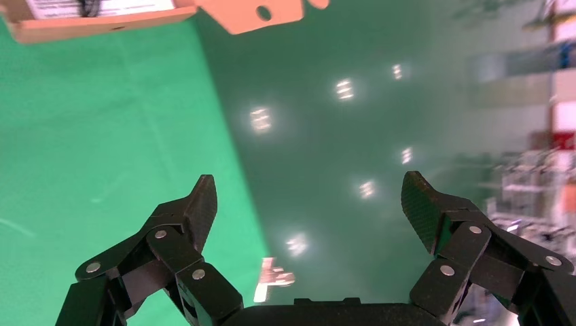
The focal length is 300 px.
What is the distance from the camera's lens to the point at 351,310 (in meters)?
0.068

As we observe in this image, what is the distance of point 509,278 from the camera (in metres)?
0.093

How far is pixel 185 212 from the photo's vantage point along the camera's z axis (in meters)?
0.113

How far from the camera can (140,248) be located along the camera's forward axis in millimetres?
98

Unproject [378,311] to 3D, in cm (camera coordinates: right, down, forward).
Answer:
(2.0, 3.3, 6.8)

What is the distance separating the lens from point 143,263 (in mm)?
95

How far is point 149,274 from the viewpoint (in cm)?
9.7

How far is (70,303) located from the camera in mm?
75

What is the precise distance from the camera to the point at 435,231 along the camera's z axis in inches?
4.53

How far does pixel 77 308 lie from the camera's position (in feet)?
0.241
